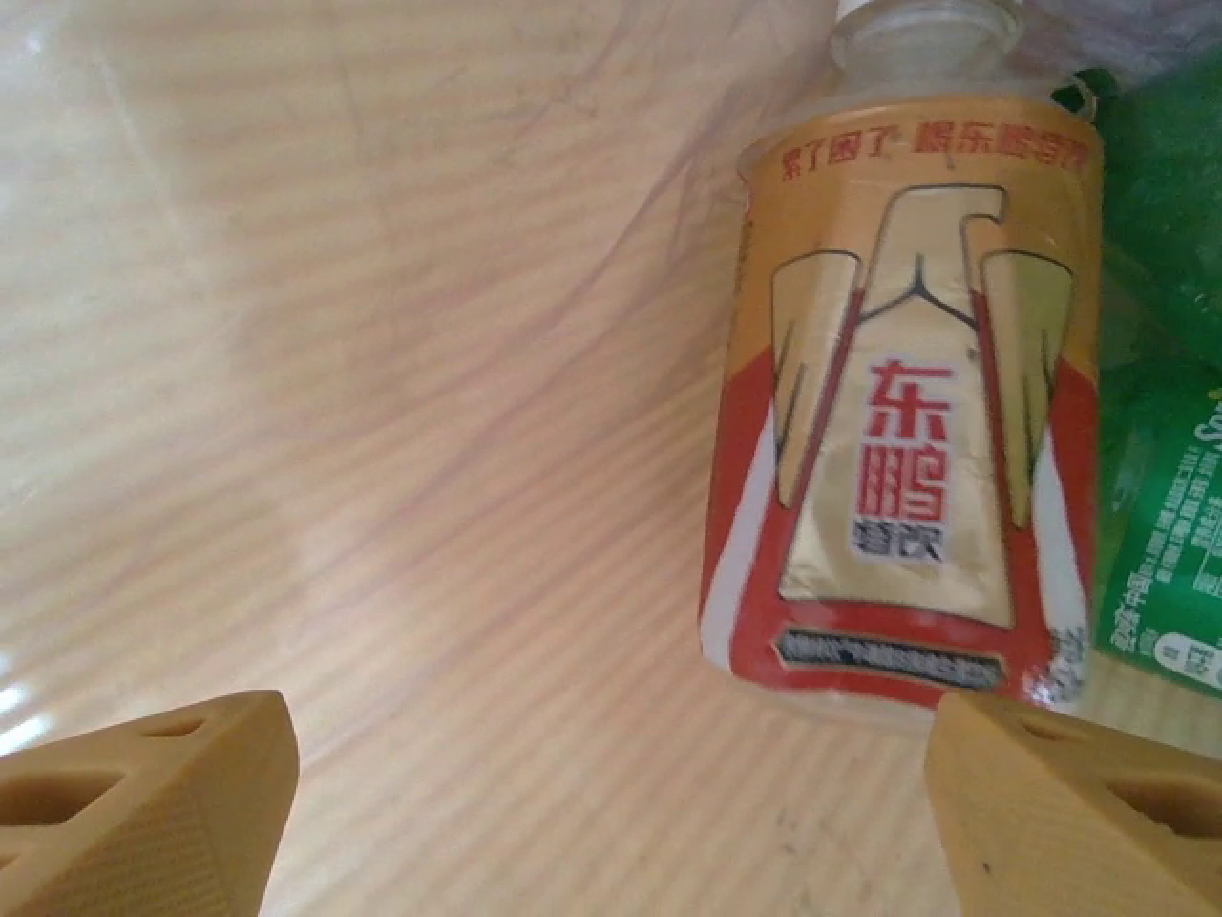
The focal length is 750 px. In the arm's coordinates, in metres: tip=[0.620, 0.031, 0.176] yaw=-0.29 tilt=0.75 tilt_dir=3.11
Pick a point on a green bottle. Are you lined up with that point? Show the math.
Green bottle: pixel (1165, 383)
Spot straight below the gripper: (775, 565)
Error right in the picture ≈ 0.033 m
Error up in the picture ≈ 0.013 m
Picture right, in the arm's axes = (cos(yaw), sin(yaw)) = (cos(-0.29), sin(-0.29)) = (0.958, -0.286)
Picture up, in the arm's axes = (-sin(yaw), cos(yaw)) = (0.286, 0.958)
Move = error right × picture right + error up × picture up = 0.033 × (0.958, -0.286) + 0.013 × (0.286, 0.958) = (0.035, 0.003) m
New position = tip + move = (0.620, 0.031) + (0.035, 0.003) = (0.655, 0.034) m
Distance to move = √(0.035² + 0.003²) = 0.035 m
Lined up (within 0.02 m)? 0.035 ≥ 0.02, so no
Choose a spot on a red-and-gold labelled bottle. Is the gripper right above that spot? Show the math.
Red-and-gold labelled bottle: pixel (898, 419)
Spot straight below the gripper: (775, 565)
Error right in the picture ≈ 0.007 m
Error up in the picture ≈ 0.022 m
Picture right, in the arm's axes = (cos(yaw), sin(yaw)) = (cos(-0.29), sin(-0.29)) = (0.958, -0.286)
Picture up, in the arm's axes = (-sin(yaw), cos(yaw)) = (0.286, 0.958)
Move = error right × picture right + error up × picture up = 0.007 × (0.958, -0.286) + 0.022 × (0.286, 0.958) = (0.013, 0.019) m
New position = tip + move = (0.620, 0.031) + (0.013, 0.019) = (0.633, 0.050) m
Distance to move = √(0.013² + 0.019²) = 0.023 m
Lined up (within 0.02 m)? 0.023 ≥ 0.02, so no
